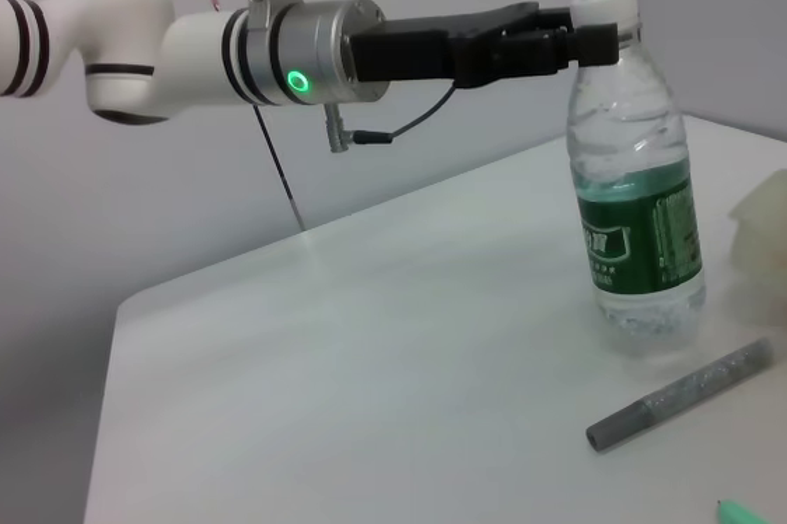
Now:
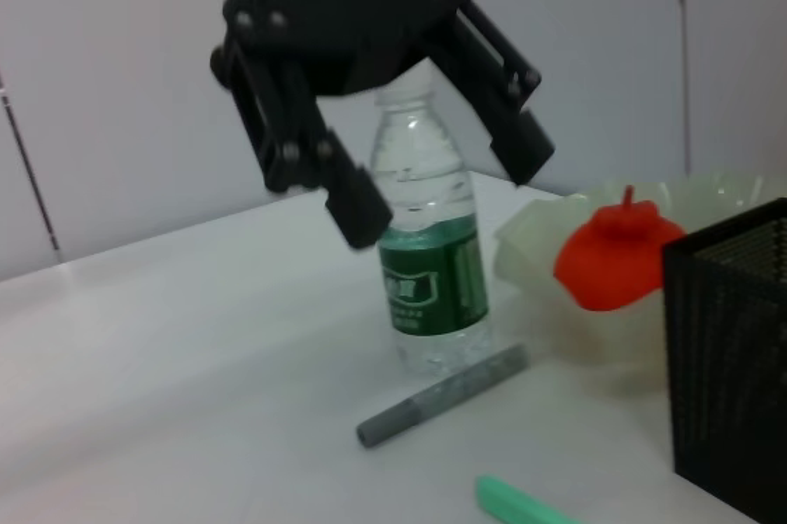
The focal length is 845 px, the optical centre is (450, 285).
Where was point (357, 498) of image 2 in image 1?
[591, 509]
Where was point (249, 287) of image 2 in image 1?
[473, 261]
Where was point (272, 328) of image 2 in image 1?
[496, 308]
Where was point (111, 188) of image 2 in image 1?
[341, 159]
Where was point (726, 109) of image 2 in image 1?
out of view
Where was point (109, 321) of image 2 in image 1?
[346, 296]
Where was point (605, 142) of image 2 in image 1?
out of view
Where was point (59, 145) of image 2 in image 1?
[294, 121]
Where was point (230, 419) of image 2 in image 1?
[461, 409]
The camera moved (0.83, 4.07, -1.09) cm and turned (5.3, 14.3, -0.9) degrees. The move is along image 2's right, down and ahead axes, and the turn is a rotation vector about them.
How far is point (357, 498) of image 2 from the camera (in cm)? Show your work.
Match in image 1: (591, 509)
Lens distortion: small
With the camera's turn undone = (591, 509) rotated by (-5.3, -14.3, 0.9) degrees = (375, 593)
Parallax in y = 593 - 498 = 95 px
Pixels from centre = 593 - 285 = 308 px
Depth = (focal length · move down - pixels from centre · move ahead) / parallax = (845 · 4.07 - 308 · (-1.09)) / 95 = (3439.15 - (-335.72)) / 95 = 3774.87 / 95 = 39.7 cm
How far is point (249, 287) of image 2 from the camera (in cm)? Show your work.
Match in image 1: (473, 261)
Lens distortion: small
With the camera's turn undone = (473, 261) rotated by (-5.3, -14.3, 0.9) degrees = (258, 339)
Parallax in y = 339 - 287 = 52 px
Pixels from centre = 339 - 285 = 54 px
Depth = (focal length · move down - pixels from centre · move ahead) / parallax = (845 · 4.07 - 54 · (-1.09)) / 52 = (3439.15 - (-58.86)) / 52 = 3498.01 / 52 = 67.3 cm
